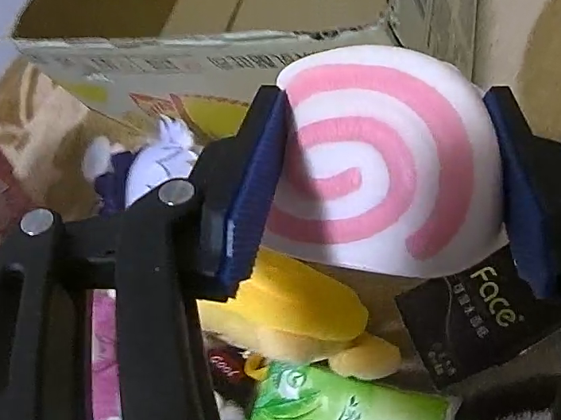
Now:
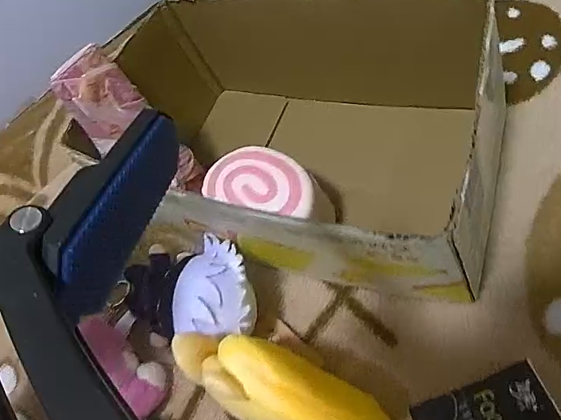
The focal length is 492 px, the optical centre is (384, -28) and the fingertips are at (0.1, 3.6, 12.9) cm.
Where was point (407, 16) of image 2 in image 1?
out of view
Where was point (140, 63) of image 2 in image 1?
out of view
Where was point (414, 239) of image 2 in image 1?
[345, 33]
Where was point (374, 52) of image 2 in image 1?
out of view
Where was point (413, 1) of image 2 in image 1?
out of view
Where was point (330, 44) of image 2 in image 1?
out of view
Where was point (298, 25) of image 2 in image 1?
out of view
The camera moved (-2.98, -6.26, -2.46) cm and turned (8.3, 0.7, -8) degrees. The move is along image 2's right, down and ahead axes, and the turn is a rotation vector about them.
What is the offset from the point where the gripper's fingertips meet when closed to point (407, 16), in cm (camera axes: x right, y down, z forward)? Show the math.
In image 1: out of view, so can't triangulate
Depth by eye: about 29.1 cm
Right of the camera = (x - centre x) * depth / focal length = (407 - 384) * 29.1 / 492 = 1.4 cm
Down from the camera = (y - centre y) * depth / focal length = (16 - (-28)) * 29.1 / 492 = 2.6 cm
From the fingertips = (right, down, depth) - fingertips = (1.4, 2.6, 29.1) - (0.1, 3.6, 12.9) = (1.3, -1.0, 16.2) cm
Is that point where the fingertips would close? no
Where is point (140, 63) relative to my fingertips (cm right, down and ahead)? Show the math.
In image 1: out of view, so can't triangulate
Depth by eye: about 31.8 cm
Right of the camera: about -17.6 cm
Down from the camera: about 6.6 cm
From the fingertips = (right, down, depth) - fingertips = (-17.6, 6.6, 31.8) - (0.1, 3.6, 12.9) = (-17.7, 3.0, 18.9) cm
Is that point where the fingertips would close? no
